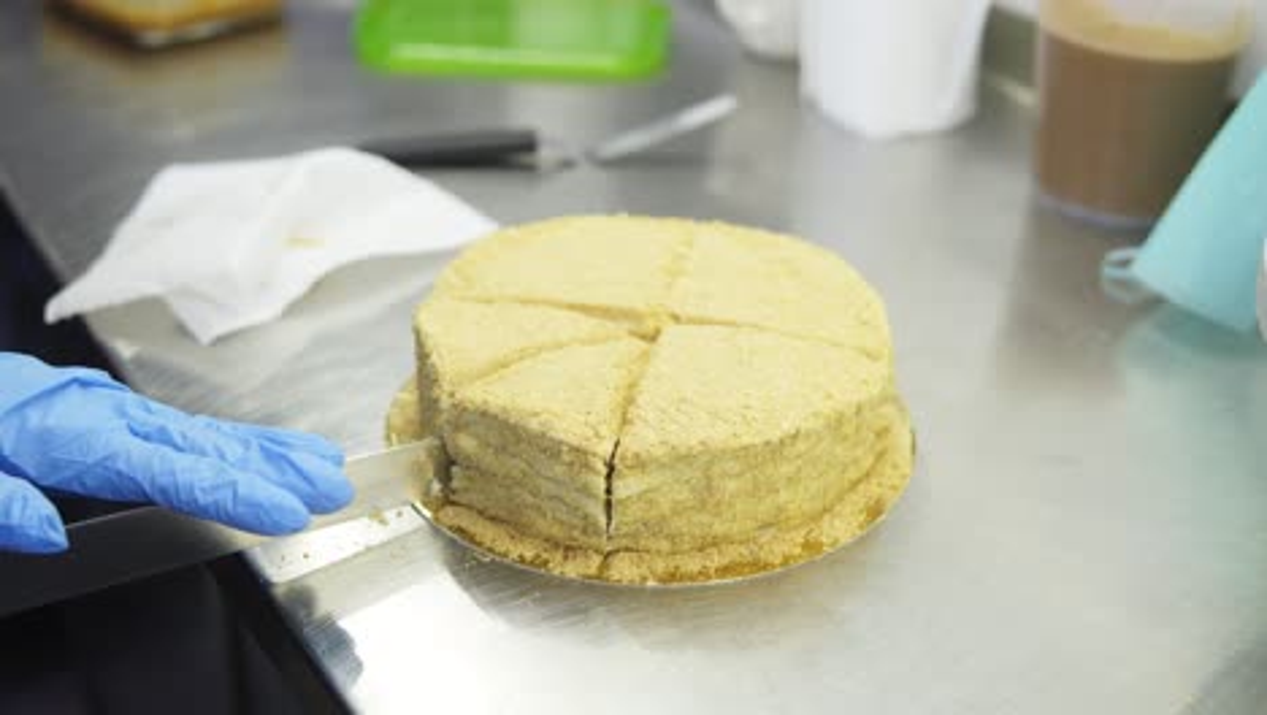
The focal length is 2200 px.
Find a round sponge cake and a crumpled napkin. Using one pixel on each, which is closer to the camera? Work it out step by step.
Round sponge cake: pixel (656, 396), depth ≈ 95.9 cm
Crumpled napkin: pixel (261, 236), depth ≈ 114.1 cm
Depths: 95.9 < 114.1
Closer: round sponge cake
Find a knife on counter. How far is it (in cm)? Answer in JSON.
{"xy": [540, 147], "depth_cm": 130.7}
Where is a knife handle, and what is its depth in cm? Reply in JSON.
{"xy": [456, 147], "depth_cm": 127.6}
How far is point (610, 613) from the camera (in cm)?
93.7
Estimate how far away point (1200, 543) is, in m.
0.986
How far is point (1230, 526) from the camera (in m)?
0.997
